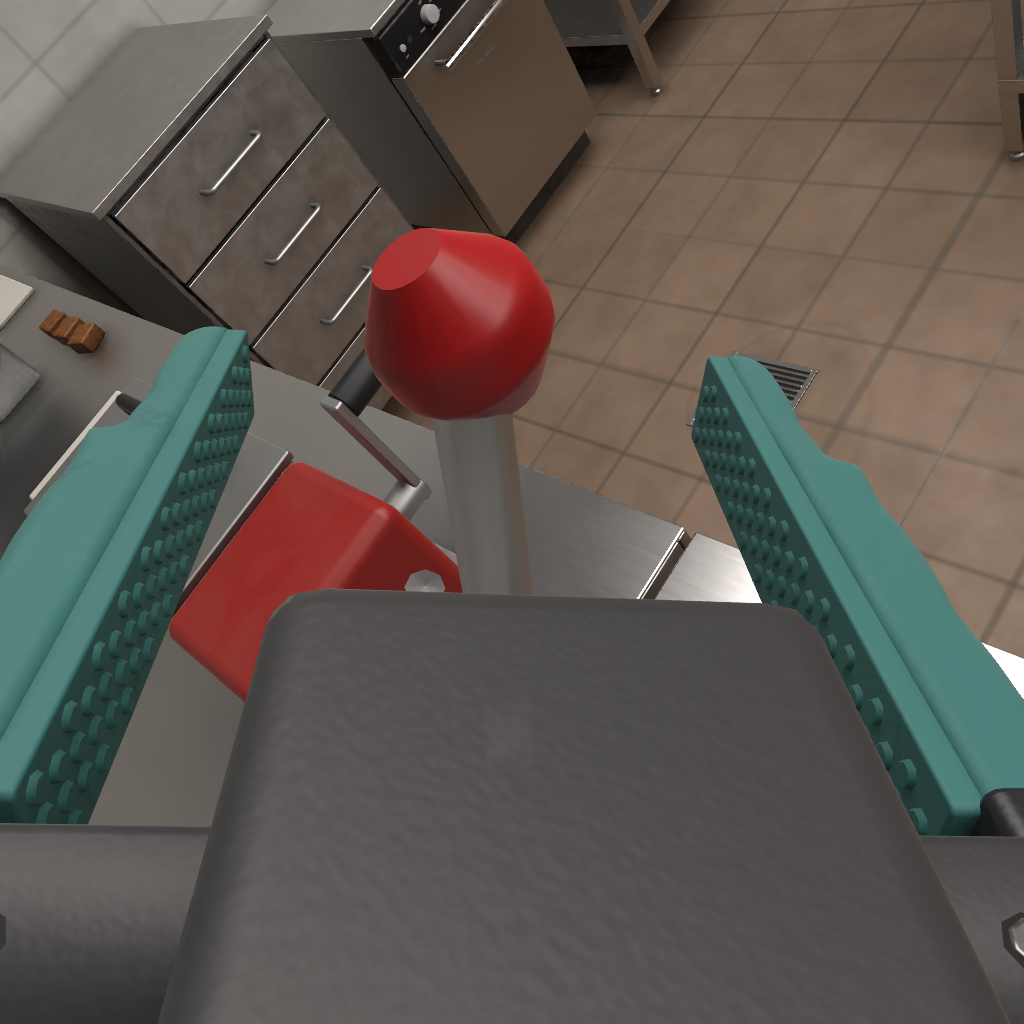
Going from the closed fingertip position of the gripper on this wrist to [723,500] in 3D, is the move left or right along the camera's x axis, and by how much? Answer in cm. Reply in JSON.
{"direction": "right", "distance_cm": 4.1}

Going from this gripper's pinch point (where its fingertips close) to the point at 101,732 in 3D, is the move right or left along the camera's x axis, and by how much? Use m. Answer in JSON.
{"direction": "left", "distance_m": 0.036}

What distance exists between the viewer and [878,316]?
6.020ft

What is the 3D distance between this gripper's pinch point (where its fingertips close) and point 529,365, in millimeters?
10

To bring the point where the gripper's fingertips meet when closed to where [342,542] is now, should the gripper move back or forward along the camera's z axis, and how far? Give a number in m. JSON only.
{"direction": "forward", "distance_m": 0.402}

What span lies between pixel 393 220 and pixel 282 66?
40.4 centimetres

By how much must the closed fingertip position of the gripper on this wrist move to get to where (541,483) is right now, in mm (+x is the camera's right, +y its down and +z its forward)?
(31, -1, 624)

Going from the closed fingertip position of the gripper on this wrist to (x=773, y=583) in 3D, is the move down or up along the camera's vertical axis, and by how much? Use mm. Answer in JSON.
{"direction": "down", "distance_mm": 33}

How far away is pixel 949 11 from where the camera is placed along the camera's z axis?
2.200 metres

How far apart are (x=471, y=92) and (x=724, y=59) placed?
805 mm

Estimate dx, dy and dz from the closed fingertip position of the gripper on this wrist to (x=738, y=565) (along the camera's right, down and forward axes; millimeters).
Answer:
(169, 62, 492)

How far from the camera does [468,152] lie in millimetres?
2232

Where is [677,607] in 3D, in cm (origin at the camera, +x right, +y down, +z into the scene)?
(0.9, 0.5, 5.2)

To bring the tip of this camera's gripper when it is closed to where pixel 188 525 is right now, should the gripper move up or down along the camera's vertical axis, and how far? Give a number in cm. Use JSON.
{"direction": "down", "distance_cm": 2.5}

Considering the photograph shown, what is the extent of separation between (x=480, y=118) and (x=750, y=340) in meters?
0.873

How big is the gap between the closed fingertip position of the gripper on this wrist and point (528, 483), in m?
0.632

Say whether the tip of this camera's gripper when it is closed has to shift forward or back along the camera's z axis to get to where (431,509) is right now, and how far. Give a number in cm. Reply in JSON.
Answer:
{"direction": "forward", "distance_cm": 67.2}

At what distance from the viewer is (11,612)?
0.093 meters

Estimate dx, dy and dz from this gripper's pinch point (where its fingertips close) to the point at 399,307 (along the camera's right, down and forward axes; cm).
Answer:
(-1.3, -1.2, -0.9)

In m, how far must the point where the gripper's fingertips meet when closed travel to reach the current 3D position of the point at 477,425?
0.011
